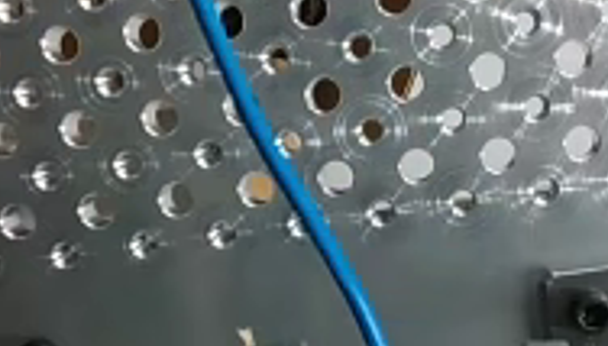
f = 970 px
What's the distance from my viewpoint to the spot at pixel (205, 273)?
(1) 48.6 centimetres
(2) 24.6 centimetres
2

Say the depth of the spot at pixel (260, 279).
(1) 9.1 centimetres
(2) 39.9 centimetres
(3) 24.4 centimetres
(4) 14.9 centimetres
3

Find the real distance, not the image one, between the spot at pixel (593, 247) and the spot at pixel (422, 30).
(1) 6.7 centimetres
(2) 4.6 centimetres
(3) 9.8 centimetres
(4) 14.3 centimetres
1

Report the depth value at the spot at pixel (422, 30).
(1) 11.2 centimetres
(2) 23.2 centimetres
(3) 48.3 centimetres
2

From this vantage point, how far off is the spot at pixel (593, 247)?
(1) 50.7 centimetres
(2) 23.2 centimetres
2

